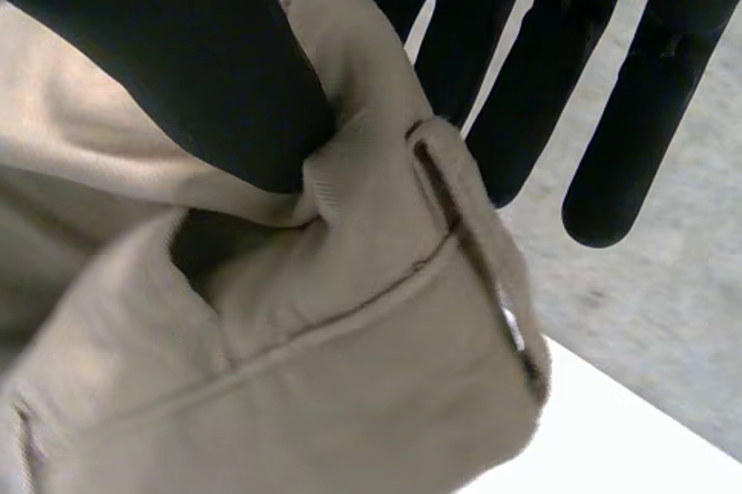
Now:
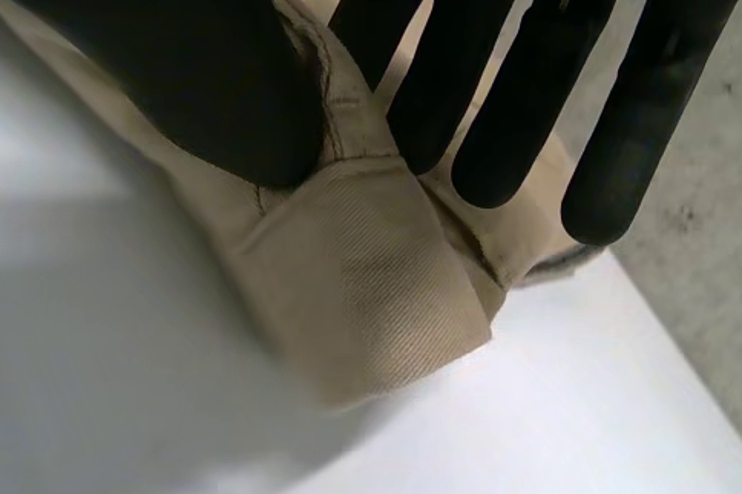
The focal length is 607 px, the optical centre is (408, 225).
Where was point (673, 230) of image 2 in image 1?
[590, 308]
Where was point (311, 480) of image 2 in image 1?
out of view
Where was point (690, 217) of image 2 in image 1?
[597, 294]
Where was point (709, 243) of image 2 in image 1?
[618, 308]
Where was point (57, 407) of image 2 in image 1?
out of view
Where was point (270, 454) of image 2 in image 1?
out of view
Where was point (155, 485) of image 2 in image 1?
out of view
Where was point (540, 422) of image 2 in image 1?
out of view
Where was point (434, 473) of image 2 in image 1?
out of view
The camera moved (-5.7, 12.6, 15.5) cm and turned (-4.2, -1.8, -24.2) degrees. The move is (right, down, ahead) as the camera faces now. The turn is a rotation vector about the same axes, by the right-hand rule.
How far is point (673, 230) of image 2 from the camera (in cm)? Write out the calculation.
In image 1: (590, 308)
Lens distortion: small
Corrected for the turn = (590, 308) rotated by (4.2, 1.8, 24.2) degrees = (567, 336)
Parallax in x = 567 − 673 = -106 px
Pixels from centre = 567 − 408 = 159 px
Depth = (focal length × move right − pixels from centre × move ahead) ÷ parallax = (607 × (-5.7) − 159 × 15.5) ÷ (-106) = (-3459.9 − 2464.5) ÷ (-106) = -5924.4 ÷ (-106) = 55.9 cm
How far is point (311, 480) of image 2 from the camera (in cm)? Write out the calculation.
In image 1: out of view, so can't triangulate
Depth by eye ≈ 23.9 cm
